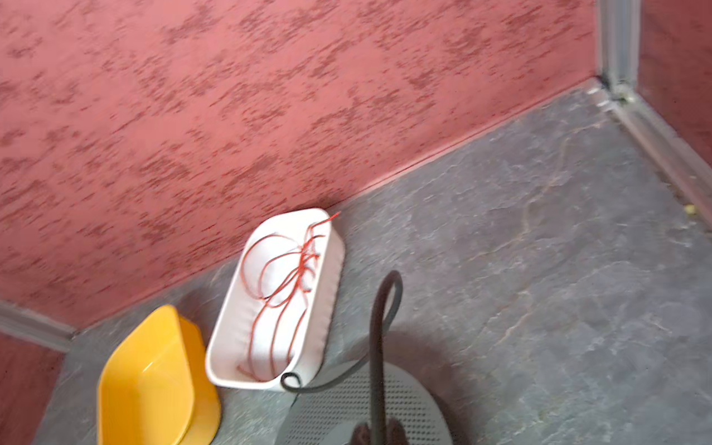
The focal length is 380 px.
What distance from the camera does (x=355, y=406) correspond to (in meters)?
0.37

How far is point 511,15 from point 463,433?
46.3 cm

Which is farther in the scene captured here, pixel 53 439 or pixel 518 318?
pixel 53 439

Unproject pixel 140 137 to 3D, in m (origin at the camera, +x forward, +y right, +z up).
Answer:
(0.551, -0.305, 0.113)

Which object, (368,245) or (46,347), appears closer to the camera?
(368,245)

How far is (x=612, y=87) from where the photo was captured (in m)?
0.52

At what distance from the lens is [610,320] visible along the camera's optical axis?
1.165 feet

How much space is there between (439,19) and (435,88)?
0.09m

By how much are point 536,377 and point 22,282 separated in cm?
93.1

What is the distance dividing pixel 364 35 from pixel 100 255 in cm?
61.6

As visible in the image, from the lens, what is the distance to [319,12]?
1.485 ft

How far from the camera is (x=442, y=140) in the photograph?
0.60 metres

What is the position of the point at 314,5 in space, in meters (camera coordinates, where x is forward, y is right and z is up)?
(0.447, -0.047, 0.236)

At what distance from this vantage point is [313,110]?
0.54 m

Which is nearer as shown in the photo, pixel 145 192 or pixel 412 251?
pixel 412 251

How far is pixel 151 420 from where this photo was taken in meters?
0.60

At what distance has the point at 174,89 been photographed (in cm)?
50.4

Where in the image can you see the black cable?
[378,359]
